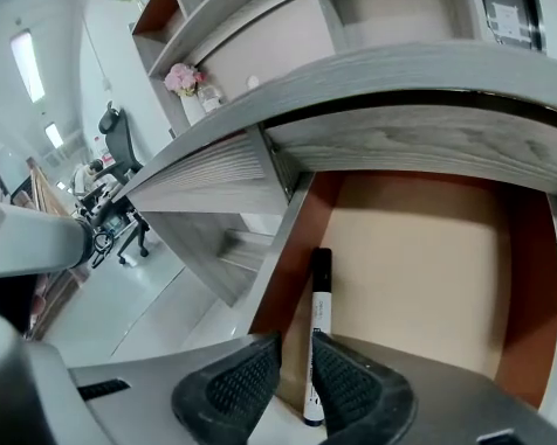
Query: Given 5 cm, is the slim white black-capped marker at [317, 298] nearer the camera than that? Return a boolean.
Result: False
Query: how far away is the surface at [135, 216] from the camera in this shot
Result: Around 125.5 cm
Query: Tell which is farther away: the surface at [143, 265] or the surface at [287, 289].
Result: The surface at [143, 265]
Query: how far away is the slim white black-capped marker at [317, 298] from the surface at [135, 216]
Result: Around 165.4 cm
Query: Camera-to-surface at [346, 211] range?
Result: Around 16.8 cm
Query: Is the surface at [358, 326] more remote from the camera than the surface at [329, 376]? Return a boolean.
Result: True
